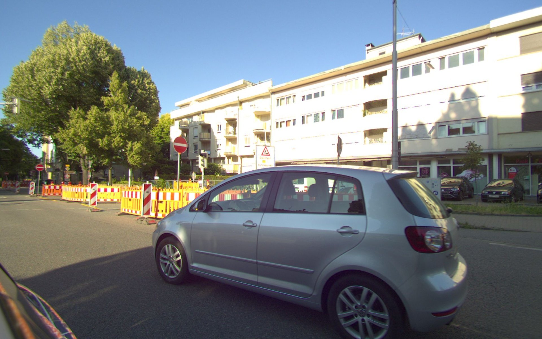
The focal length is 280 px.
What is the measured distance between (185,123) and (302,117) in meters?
24.6

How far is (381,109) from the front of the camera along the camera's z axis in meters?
28.5

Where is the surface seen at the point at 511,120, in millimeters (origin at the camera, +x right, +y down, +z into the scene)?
(17976, -3431, 20722)

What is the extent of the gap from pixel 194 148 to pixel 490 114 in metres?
40.8

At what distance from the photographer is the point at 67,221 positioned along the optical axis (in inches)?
386

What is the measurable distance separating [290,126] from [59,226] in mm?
28886

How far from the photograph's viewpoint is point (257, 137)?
3922 cm

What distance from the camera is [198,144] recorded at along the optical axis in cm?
4767

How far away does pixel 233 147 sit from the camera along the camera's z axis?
43313 mm

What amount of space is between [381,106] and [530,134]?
1182 centimetres

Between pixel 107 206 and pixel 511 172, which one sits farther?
pixel 511 172

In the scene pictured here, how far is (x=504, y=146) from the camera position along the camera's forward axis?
20.9 m

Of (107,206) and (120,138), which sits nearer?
(107,206)

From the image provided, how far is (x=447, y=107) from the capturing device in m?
23.5

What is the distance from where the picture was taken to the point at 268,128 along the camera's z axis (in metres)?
36.9

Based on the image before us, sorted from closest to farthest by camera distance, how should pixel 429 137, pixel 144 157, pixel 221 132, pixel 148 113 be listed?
1. pixel 429 137
2. pixel 144 157
3. pixel 148 113
4. pixel 221 132

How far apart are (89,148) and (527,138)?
117 ft

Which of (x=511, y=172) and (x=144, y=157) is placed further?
(x=144, y=157)

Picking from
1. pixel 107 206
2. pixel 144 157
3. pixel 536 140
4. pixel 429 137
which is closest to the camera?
pixel 107 206

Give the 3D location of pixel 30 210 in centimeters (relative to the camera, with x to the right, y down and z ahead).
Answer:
(-1153, 201, 1374)

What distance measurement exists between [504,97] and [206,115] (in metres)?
39.2

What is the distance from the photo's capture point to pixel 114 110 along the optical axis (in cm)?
2862

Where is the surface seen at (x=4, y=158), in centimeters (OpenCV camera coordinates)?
(-7113, -278, 7649)
